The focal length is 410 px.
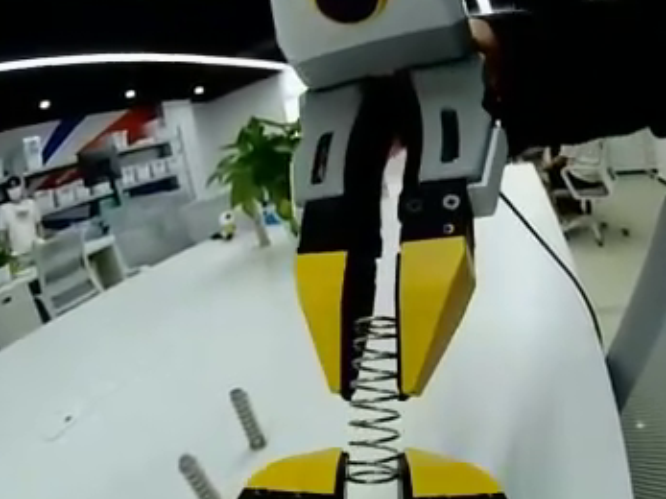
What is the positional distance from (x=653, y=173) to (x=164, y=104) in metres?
7.76

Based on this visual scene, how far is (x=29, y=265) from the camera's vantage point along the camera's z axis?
2566mm

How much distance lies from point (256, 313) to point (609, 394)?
1.692ft

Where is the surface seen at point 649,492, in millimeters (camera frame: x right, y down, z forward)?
(212, 168, 176)

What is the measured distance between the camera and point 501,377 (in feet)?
1.09

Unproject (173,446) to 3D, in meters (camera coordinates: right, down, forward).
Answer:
(-0.159, 0.186, 0.338)

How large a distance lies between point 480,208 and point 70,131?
6.58m

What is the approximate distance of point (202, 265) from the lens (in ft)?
3.63

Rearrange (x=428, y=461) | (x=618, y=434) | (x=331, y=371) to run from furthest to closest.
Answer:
(x=618, y=434), (x=331, y=371), (x=428, y=461)

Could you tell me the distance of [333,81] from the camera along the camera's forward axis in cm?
16.6

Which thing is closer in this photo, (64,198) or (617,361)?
(617,361)

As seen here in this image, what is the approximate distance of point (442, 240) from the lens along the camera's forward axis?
0.12m

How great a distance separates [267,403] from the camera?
38.3 cm

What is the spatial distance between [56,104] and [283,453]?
20.940ft

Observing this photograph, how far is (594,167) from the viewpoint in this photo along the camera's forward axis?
2.65 m

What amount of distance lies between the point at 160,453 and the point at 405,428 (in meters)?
0.23

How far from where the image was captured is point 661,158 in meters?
3.91

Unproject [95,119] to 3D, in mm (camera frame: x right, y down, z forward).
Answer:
(-3762, -2020, 5341)

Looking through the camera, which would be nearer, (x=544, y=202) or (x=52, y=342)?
(x=52, y=342)

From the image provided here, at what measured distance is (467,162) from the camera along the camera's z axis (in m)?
0.13

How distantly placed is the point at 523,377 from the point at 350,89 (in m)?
0.29

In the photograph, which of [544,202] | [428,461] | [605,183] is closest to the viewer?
[428,461]

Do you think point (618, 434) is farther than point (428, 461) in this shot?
Yes
